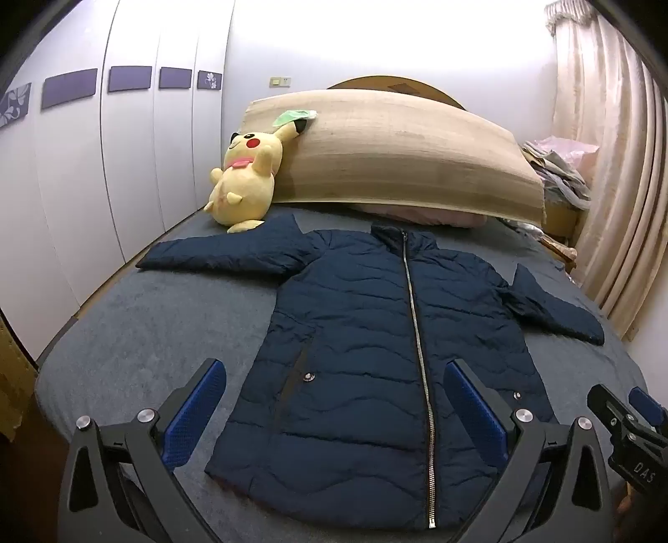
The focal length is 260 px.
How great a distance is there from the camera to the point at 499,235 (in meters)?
0.919

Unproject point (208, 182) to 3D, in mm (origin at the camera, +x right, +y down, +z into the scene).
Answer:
(-1049, -852, 1801)

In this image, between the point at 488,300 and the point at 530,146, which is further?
the point at 530,146

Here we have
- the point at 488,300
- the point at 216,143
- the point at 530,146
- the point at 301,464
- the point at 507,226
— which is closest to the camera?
the point at 301,464

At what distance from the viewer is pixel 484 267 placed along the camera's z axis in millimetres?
559

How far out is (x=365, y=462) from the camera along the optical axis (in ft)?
0.681

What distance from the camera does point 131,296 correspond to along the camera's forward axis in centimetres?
38.5

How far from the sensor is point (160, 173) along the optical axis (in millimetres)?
1214

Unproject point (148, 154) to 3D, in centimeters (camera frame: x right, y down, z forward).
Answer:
(-110.2, -77.3, 104.8)

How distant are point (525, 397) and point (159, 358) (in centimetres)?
54.7

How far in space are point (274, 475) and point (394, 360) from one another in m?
0.216

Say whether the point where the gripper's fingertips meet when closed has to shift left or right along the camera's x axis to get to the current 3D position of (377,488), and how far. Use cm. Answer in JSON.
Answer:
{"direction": "right", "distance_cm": 4.0}

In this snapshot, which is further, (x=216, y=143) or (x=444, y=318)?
(x=216, y=143)

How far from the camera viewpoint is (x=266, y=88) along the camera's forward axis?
5.097 ft

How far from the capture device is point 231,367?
31.1 cm

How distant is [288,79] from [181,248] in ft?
6.089

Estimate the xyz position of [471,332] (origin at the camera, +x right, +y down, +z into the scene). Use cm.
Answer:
(23.4, 8.0, 39.2)

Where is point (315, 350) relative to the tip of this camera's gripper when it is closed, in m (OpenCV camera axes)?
(-0.027, 0.054, 0.210)

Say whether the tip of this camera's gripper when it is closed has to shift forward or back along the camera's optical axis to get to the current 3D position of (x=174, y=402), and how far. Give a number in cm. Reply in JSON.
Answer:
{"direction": "back", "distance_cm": 6.0}

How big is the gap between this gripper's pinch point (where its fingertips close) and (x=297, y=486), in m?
0.163

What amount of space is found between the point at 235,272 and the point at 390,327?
0.312m

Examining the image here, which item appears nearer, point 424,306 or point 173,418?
point 173,418

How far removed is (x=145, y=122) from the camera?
917 millimetres

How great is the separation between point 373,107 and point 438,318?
789 mm

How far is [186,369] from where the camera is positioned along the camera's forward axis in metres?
0.295

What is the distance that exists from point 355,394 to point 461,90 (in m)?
2.238

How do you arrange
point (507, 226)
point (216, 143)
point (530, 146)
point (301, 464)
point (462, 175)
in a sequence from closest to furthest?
point (301, 464)
point (462, 175)
point (507, 226)
point (530, 146)
point (216, 143)
